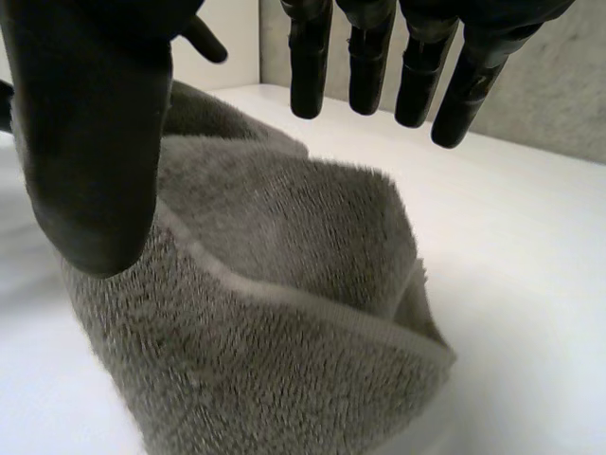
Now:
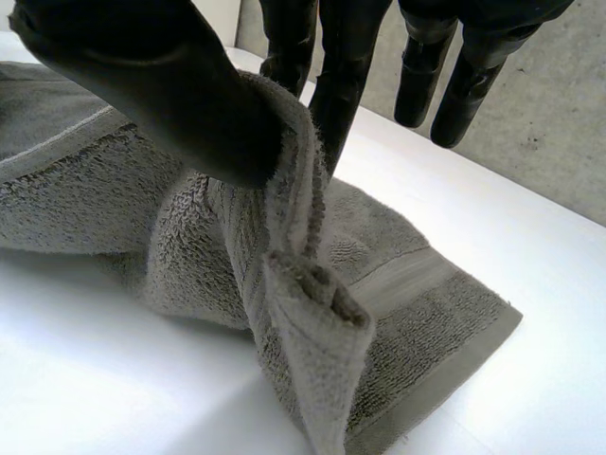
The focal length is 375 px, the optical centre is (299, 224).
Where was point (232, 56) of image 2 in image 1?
[260, 92]
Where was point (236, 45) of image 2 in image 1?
[261, 81]
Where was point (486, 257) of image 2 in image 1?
[584, 253]
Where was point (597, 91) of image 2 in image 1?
out of view
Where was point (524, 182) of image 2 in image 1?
[603, 160]
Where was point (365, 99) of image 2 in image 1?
hidden
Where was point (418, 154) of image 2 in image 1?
[471, 151]
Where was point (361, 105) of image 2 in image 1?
hidden
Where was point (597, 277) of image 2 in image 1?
out of view
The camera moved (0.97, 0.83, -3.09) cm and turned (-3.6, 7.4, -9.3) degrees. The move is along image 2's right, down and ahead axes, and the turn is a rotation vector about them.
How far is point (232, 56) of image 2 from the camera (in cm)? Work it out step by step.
In image 1: (260, 92)
Lens distortion: small
Without the rotation = (260, 92) rotated by (3.6, -7.4, 9.3) degrees = (234, 53)
Shift in y = 53 - 56 = -3 px, too small to triangulate
Depth ~ 91.9 cm
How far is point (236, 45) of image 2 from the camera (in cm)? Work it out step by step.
In image 1: (261, 81)
Lens distortion: small
Without the rotation = (261, 81) rotated by (3.6, -7.4, 9.3) degrees = (237, 42)
Shift in y = 42 - 45 = -3 px, too small to triangulate
Depth ~ 102.2 cm
